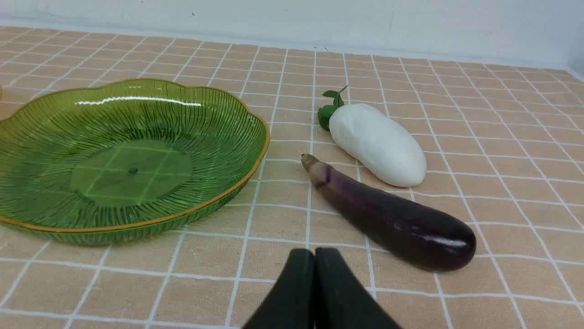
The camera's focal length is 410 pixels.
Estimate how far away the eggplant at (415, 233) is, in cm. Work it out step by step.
Physical size ≈ 13.8 cm
Endpoints: (318, 191), (472, 258)
Size in the image = √((472 − 318)² + (258 − 191)²) = 168 px
Depth = focal length × physical size ÷ size in the image = 410 × 13.8 ÷ 168 = 33.7 cm
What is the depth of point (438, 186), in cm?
40.9
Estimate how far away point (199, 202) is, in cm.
36.4
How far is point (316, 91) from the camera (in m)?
0.589
